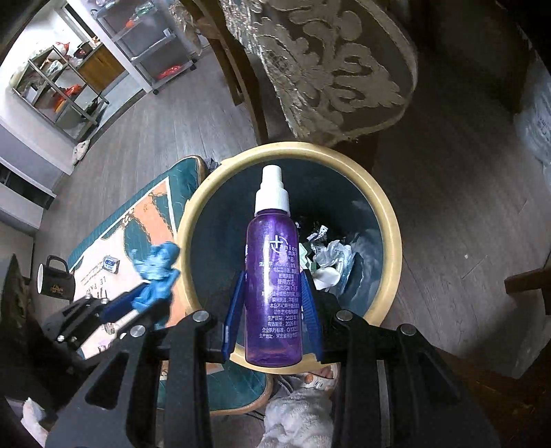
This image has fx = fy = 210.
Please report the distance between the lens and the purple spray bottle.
0.107 metres
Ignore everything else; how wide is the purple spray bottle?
0.030 metres
